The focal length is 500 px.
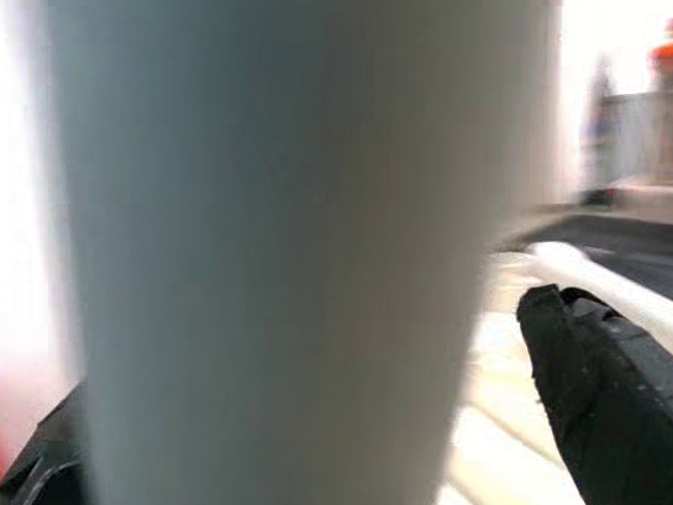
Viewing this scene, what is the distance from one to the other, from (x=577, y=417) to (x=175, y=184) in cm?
7.0

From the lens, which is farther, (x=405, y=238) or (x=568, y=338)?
(x=568, y=338)

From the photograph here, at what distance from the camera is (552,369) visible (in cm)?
8.6

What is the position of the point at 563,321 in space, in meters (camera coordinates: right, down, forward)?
(0.039, 0.012, 0.086)

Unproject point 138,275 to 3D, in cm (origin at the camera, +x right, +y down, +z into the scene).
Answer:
(-2.0, 0.2, 5.0)

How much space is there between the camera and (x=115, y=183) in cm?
4.7

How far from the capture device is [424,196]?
0.049 meters

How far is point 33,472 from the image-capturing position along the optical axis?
0.061 m

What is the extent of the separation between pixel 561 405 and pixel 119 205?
7.4 cm

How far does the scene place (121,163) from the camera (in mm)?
46

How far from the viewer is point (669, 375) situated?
0.230ft

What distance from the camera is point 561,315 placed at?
0.290 feet

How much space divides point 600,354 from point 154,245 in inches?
2.57

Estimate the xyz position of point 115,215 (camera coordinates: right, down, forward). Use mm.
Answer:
(-22, -4, 49)

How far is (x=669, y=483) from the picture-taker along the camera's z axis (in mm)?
61

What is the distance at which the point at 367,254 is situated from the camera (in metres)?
0.049

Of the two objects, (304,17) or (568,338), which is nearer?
(304,17)
